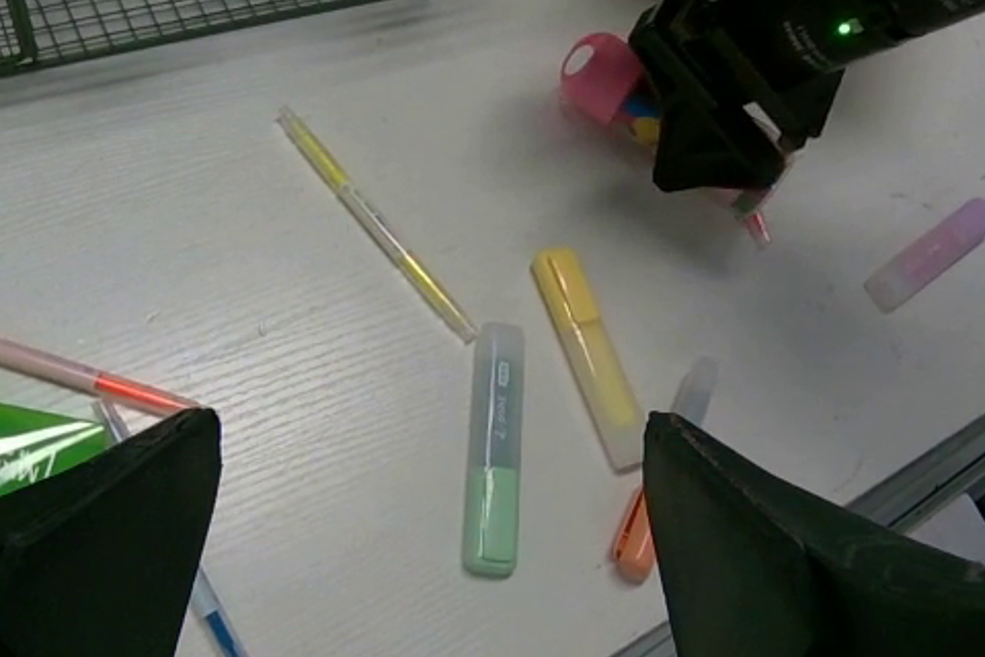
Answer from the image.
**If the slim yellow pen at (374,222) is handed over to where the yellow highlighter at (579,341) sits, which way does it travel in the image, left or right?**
right

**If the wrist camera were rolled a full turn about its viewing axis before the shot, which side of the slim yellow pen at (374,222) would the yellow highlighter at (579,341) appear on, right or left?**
right

